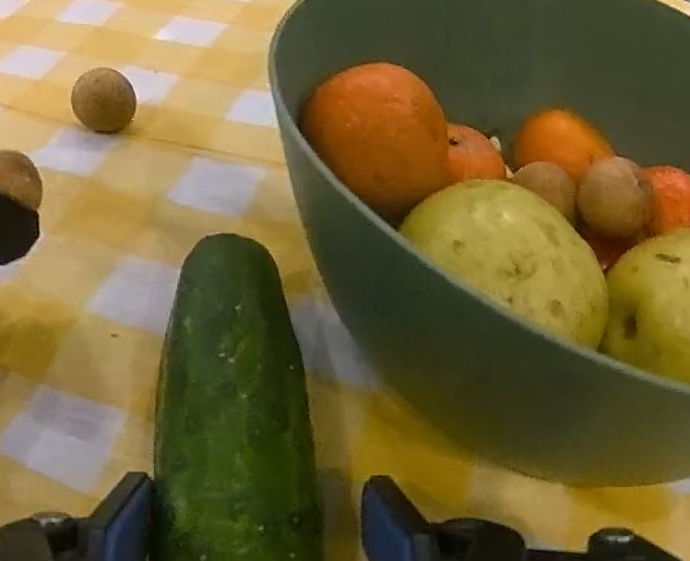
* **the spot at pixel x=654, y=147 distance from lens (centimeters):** 25.4
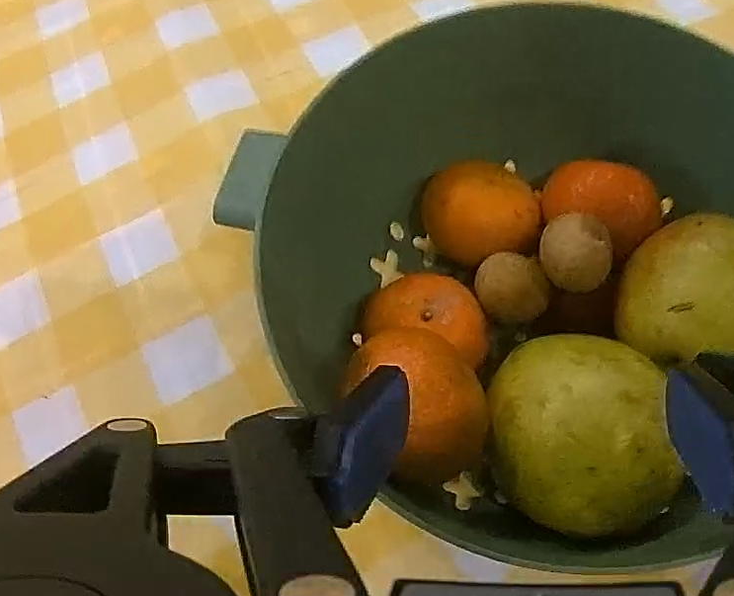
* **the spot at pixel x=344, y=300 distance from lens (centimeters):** 25.4
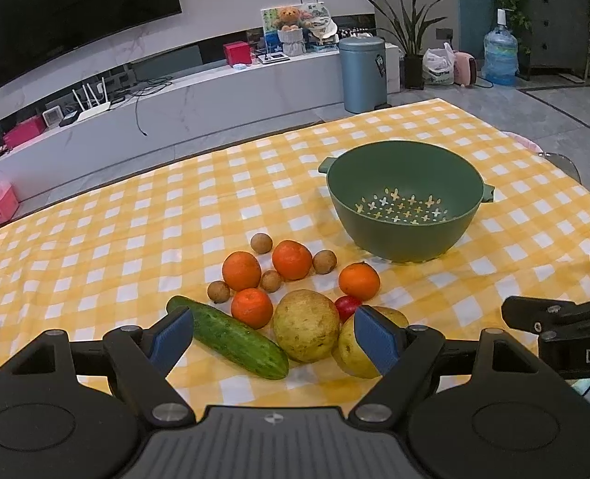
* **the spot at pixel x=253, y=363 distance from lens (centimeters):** 30.0
